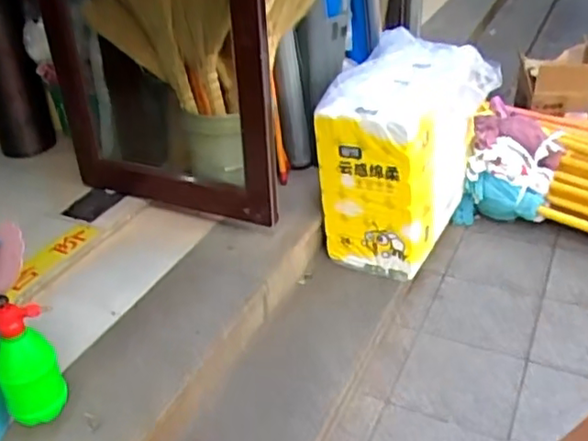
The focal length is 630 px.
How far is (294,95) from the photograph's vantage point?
2140 millimetres

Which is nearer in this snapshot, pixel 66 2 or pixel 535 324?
pixel 66 2

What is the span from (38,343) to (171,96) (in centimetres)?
96.3

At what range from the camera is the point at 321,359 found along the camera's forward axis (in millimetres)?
1839

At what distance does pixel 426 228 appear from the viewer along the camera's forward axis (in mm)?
2074

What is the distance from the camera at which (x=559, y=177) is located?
97.89 inches

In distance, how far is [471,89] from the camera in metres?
2.124

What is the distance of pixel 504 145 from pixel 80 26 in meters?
1.628

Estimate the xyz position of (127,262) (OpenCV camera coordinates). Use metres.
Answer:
(-0.551, 0.140, 2.044)

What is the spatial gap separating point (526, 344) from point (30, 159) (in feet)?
6.240

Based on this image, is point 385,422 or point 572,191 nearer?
point 385,422

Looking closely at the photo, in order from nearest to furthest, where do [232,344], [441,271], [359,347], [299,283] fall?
1. [232,344]
2. [359,347]
3. [299,283]
4. [441,271]

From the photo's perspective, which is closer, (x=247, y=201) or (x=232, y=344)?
(x=232, y=344)

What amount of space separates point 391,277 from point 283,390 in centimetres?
60.7

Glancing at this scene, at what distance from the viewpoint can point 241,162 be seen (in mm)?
2007

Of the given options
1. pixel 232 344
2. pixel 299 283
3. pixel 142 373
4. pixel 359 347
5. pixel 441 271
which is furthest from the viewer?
pixel 441 271

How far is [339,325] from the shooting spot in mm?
1976

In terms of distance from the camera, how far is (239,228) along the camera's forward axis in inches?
82.59

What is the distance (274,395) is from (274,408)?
37mm

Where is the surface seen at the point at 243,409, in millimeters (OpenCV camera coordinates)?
(-131, 488, 1611)

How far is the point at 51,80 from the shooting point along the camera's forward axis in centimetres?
233.4

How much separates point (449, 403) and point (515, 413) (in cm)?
17.5

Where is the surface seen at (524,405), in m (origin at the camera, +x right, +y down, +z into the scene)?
(0.630, 0.510, 1.780)
